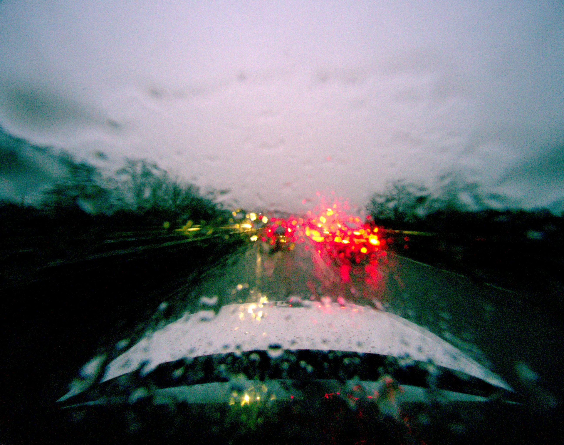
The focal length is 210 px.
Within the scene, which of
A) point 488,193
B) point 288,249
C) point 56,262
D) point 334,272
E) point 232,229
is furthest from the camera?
point 488,193

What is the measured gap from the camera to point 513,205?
1024 centimetres

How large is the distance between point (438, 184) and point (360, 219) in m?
12.8

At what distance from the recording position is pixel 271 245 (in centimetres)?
1123

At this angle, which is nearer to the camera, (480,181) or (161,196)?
(480,181)

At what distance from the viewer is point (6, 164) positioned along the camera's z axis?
30583 mm

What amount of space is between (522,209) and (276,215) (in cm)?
1078

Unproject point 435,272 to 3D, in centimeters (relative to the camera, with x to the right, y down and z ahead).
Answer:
(456, 154, 641)

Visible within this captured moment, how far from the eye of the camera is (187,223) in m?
33.5

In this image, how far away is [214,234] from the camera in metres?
9.79

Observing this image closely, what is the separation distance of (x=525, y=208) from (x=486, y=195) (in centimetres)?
525

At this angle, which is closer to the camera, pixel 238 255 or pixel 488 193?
pixel 238 255

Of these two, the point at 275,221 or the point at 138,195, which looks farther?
the point at 138,195

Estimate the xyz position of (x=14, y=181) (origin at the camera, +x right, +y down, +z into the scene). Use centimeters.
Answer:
(-3966, -574, 3078)

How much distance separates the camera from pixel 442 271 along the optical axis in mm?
6651

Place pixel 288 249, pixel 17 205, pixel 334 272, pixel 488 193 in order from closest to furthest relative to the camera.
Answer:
pixel 334 272
pixel 288 249
pixel 488 193
pixel 17 205

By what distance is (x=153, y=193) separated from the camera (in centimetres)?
4202

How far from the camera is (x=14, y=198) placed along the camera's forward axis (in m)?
31.0

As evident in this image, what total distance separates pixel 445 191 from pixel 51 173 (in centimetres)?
4999

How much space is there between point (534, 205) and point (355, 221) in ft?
28.6

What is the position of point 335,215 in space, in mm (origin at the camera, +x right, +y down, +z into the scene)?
(4482, -495, 18956)

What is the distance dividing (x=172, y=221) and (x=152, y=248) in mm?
27325

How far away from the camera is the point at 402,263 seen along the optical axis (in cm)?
756
